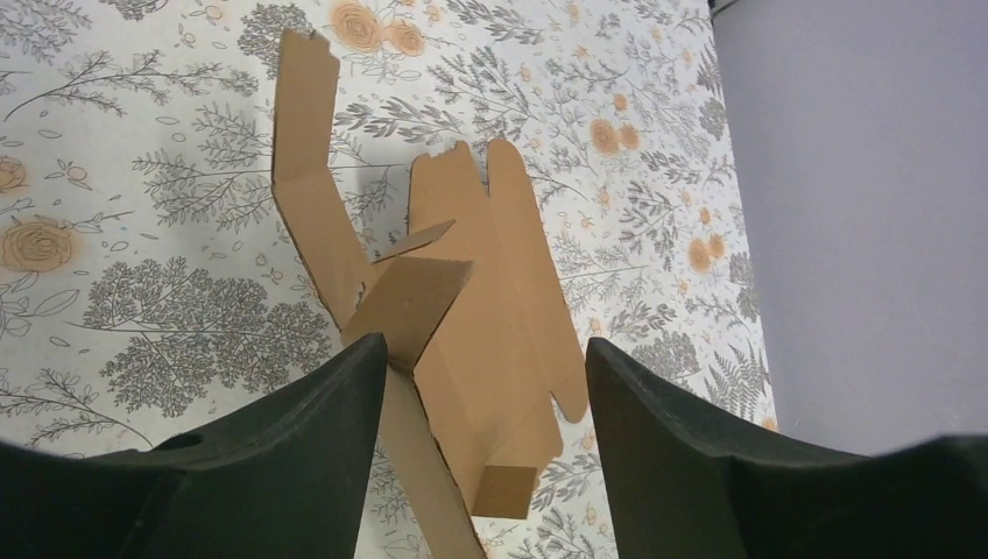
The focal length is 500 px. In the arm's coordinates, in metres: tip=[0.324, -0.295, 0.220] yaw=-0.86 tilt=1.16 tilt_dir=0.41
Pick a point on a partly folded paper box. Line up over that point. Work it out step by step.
Partly folded paper box: at (501, 291)
Going straight down, the gripper lands at: (305, 367)
Error right in the image: about 0.148 m
Error up in the image: about 0.064 m
Image right, in the arm's axes = (cos(yaw), sin(yaw)) = (cos(-0.86), sin(-0.86)) = (0.652, -0.758)
Image up, in the arm's axes = (-sin(yaw), cos(yaw)) = (0.758, 0.652)
Move = error right * image right + error up * image up = 0.148 * (0.652, -0.758) + 0.064 * (0.758, 0.652) = (0.145, -0.070) m
Target = tip + move = (0.324, -0.295) + (0.145, -0.070) = (0.469, -0.365) m
Length of the move = sqrt(0.145^2 + (-0.070)^2) = 0.161 m
Lined up before the move (within 0.02 m)? 0.161 >= 0.02, so no
